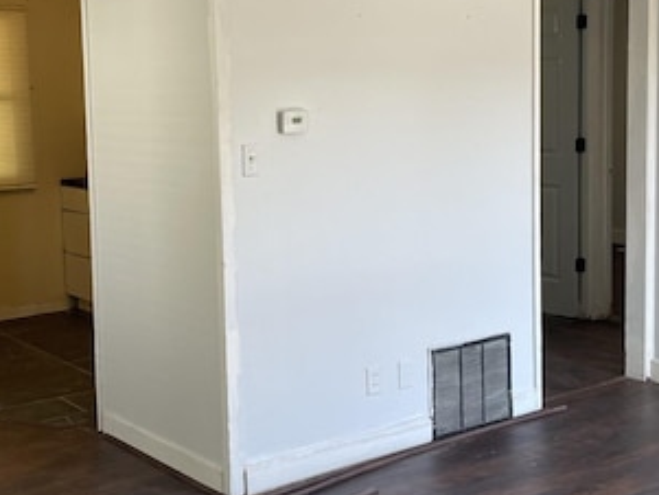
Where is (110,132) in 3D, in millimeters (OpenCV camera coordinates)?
(-894, -469, 4172)

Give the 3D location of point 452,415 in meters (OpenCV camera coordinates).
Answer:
(0.51, 0.70, 4.41)

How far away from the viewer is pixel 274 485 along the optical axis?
3.84 meters

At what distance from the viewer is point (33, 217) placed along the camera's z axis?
21.8ft

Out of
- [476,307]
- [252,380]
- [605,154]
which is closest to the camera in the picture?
[252,380]

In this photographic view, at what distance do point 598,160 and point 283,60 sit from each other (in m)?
3.16

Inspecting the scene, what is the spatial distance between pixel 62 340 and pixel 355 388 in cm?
261

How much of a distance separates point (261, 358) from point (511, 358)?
1330 millimetres

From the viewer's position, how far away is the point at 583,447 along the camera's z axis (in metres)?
4.25

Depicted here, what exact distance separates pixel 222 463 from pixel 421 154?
144 centimetres

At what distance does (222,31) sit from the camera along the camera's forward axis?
11.6 feet

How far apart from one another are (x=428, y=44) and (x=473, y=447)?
1626mm

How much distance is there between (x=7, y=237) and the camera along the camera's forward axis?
6551 millimetres

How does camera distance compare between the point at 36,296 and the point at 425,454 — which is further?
the point at 36,296

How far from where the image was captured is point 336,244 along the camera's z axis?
395 cm

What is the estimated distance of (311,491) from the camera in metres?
3.80

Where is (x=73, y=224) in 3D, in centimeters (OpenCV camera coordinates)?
(-166, -15, 664)

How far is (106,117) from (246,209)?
2.90ft

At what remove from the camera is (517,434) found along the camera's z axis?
14.5 feet

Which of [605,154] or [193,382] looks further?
[605,154]

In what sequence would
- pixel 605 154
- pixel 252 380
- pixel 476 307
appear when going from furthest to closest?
pixel 605 154, pixel 476 307, pixel 252 380

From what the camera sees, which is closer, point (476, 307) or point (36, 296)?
point (476, 307)

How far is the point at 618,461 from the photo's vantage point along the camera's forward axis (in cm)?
411
